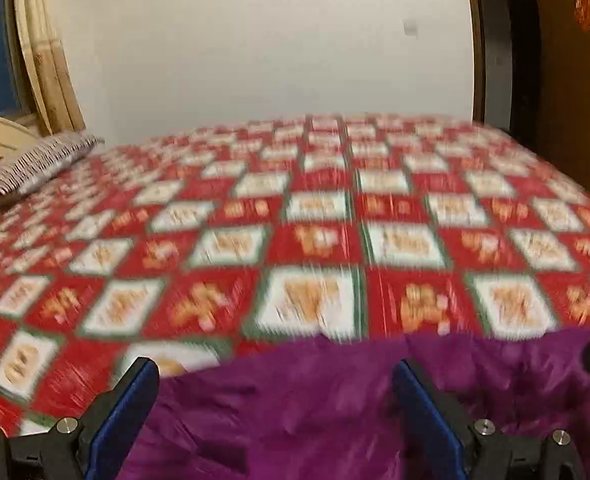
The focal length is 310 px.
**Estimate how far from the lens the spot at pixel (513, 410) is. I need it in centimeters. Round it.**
13 cm

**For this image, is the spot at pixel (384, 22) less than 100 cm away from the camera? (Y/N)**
N

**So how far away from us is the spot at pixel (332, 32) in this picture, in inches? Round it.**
61 in

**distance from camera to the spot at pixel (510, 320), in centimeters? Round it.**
21 cm

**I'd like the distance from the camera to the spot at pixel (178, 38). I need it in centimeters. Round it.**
153 cm

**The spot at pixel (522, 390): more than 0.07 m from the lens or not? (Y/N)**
Y

